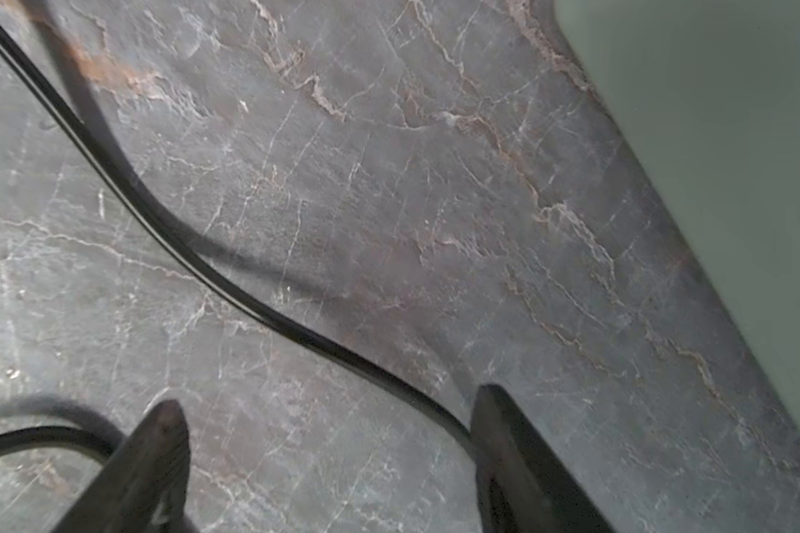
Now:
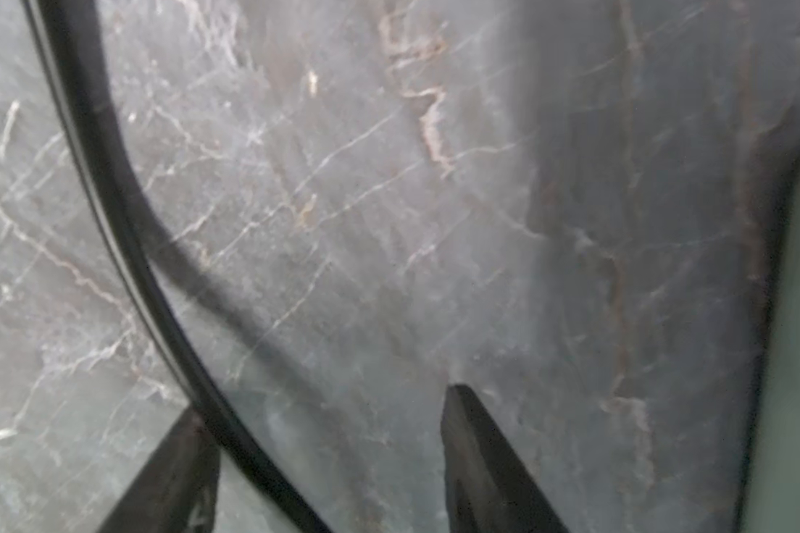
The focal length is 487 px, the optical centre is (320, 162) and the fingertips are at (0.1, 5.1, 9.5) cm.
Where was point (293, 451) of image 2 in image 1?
[341, 335]
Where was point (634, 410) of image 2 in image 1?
[561, 212]
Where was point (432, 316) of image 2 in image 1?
[382, 206]
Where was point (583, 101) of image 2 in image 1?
[401, 40]
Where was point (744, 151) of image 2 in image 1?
[521, 18]
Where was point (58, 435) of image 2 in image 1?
[193, 380]
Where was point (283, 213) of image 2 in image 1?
[262, 183]
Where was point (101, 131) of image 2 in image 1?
[134, 187]
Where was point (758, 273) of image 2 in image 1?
[585, 83]
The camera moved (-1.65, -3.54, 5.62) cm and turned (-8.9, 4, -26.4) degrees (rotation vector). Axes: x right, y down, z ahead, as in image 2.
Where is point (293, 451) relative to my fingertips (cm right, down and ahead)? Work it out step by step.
In image 1: (341, 335)
Lens distortion: small
Corrected for the turn = (341, 335) rotated by (8.9, -4, 26.4) degrees = (248, 241)
Shift in y = 241 − 451 = -210 px
Pixels from centre = 241 − 162 = 79 px
Depth = (focal length × move down − pixels from centre × move ahead) ÷ shift = (487 × (-3.54) − 79 × 5.62) ÷ (-210) = (-1723.98 − 443.98) ÷ (-210) = -2167.96 ÷ (-210) = 10.3 cm
Right of the camera ≈ -0.6 cm
Down from the camera ≈ 5.7 cm
From the fingertips = (right, down, depth) − fingertips = (-0.6, 5.7, 10.3) − (0.1, 5.1, 9.5) = (-0.7, 0.6, 0.8) cm
Would the fingertips close on that exact spot? yes
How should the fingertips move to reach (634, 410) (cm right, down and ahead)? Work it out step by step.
In image 1: (561, 212)
Lens distortion: small
Corrected for the turn = (561, 212) rotated by (8.9, -4, 26.4) degrees = (489, 228)
Shift in y = 228 − 410 = -182 px
Pixels from centre = 228 − 162 = 66 px
Depth = (focal length × move down − pixels from centre × move ahead) ÷ shift = (487 × (-3.54) − 66 × 5.62) ÷ (-182) = (-1723.98 − 370.92) ÷ (-182) = -2094.9 ÷ (-182) = 11.5 cm
Right of the camera ≈ 7.4 cm
Down from the camera ≈ 5.5 cm
From the fingertips = (right, down, depth) − fingertips = (7.4, 5.5, 11.5) − (0.1, 5.1, 9.5) = (7.3, 0.4, 2.0) cm
Would the fingertips close on that exact spot? no
